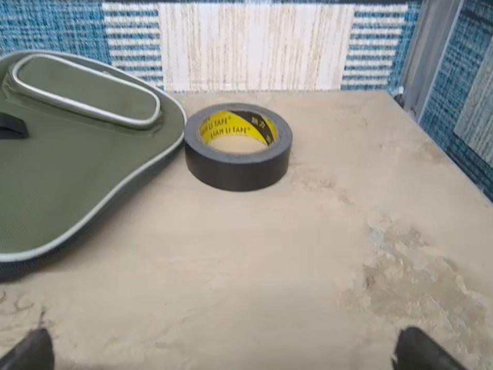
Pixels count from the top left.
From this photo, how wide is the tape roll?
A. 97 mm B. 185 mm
A. 97 mm
